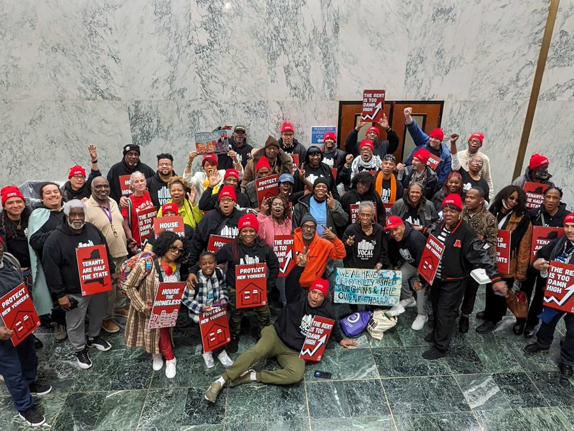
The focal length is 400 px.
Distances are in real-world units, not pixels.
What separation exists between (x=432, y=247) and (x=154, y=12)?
7465 mm

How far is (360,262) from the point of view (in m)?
6.02

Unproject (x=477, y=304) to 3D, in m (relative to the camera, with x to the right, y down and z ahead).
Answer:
(3.35, 1.57, 6.90)

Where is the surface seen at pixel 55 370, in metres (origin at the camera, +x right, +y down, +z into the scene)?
(-3.08, 2.07, 5.39)

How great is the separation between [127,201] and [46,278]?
160 cm

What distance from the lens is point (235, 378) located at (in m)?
5.02

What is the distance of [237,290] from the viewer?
17.3 feet

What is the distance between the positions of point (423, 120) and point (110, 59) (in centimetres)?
731

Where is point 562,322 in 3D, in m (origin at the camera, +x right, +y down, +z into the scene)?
(4.50, 1.74, 6.37)

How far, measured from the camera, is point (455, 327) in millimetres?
5719

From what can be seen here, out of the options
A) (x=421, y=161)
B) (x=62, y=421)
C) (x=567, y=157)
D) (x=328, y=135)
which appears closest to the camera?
(x=62, y=421)

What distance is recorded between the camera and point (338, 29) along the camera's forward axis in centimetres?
890

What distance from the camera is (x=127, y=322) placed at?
5196 mm

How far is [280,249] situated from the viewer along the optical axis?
5.66 metres

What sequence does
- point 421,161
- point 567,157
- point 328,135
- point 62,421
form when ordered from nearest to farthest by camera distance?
point 62,421 → point 421,161 → point 328,135 → point 567,157

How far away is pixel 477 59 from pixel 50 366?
10.2 metres

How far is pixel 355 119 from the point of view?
376 inches

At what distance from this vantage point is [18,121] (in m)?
9.01

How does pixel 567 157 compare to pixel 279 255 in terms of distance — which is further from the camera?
pixel 567 157

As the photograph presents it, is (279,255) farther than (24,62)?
No

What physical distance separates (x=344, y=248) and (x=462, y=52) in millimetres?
6313

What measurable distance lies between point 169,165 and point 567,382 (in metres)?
6.62

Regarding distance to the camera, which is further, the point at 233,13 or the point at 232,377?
the point at 233,13
